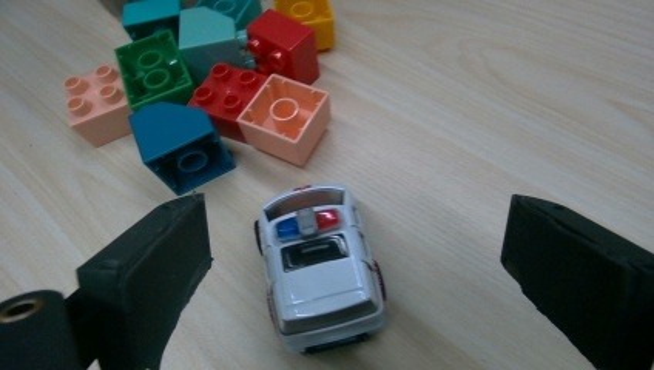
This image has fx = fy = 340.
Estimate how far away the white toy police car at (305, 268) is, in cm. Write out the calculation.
Physical size ≈ 3.4 cm
Opposite edges: (267, 278), (370, 253)
Apparent size = √((370 - 267)² + (278 - 253)²) = 106 px
Distance = focal length × physical size / apparent size = 340 × 3.4 / 106 = 10.9 cm
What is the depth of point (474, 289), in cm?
13.4
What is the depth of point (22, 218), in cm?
16.4
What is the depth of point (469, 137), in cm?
16.8
